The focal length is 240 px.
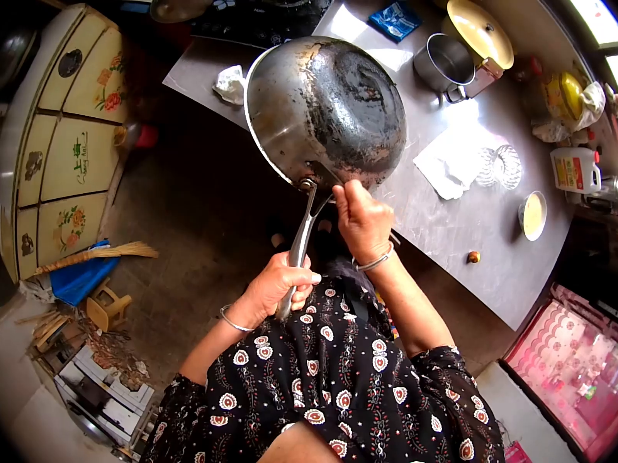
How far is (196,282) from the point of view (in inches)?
52.45

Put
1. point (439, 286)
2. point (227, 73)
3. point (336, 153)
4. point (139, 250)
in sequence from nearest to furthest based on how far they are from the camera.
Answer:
point (336, 153), point (227, 73), point (139, 250), point (439, 286)

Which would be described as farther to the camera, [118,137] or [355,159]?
[118,137]

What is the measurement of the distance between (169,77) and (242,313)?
0.569 metres

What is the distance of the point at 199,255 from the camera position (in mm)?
1287

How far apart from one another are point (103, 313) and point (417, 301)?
1847 millimetres

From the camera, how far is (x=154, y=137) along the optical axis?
3.211ft

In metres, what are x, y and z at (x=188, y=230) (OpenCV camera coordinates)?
(-0.694, -0.004, 1.250)

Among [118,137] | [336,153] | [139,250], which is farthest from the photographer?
[139,250]

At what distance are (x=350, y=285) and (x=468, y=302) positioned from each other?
160.4cm

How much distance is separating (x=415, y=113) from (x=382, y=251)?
38.8cm

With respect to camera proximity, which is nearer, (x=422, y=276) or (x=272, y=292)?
(x=272, y=292)

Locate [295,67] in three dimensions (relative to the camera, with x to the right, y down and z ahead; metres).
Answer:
(-0.018, -0.212, 0.257)

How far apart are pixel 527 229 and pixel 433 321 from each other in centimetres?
57.8

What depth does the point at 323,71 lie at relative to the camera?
260 millimetres

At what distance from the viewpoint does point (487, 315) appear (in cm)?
148.5

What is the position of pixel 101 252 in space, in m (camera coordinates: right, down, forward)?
(-1.206, 0.123, 0.994)

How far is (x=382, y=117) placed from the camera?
1.037ft

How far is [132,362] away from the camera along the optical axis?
1595mm

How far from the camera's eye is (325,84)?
26.1 cm

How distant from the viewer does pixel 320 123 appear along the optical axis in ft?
0.895

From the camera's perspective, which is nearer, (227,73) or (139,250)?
(227,73)

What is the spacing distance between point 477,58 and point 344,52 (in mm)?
396
